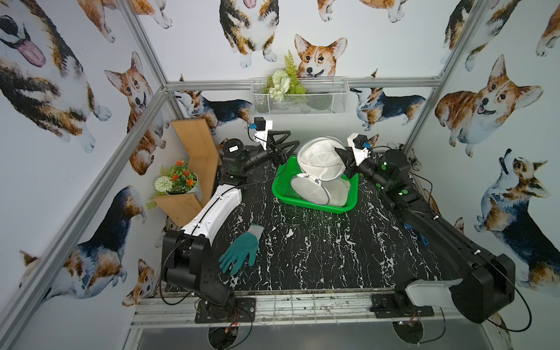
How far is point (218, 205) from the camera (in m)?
0.54
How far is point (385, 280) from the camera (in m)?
0.82
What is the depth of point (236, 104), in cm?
103.6
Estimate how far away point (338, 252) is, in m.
0.89
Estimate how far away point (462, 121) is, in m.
0.88
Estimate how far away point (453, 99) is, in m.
0.92
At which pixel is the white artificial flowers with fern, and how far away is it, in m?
(282, 82), 0.806 m
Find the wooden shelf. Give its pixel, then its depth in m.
(197, 140), 1.050 m
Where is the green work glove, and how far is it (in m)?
(244, 244), 0.911 m
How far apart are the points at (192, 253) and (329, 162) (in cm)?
46.4
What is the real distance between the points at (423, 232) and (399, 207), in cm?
7.7
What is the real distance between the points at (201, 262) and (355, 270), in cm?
61.6
